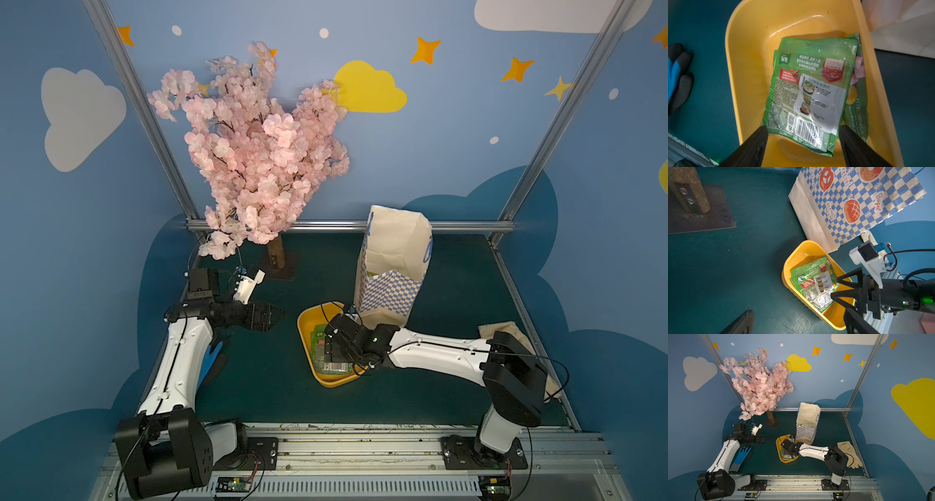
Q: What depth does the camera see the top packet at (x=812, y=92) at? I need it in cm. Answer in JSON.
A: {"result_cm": 12.3}
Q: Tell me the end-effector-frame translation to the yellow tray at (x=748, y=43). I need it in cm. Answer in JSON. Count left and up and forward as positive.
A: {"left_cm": 8.9, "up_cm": 6.9, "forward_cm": 10.2}
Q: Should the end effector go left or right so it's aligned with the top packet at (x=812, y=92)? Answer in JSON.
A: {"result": "right"}
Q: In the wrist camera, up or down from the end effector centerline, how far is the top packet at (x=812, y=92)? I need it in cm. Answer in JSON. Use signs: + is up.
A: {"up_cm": 1.9}
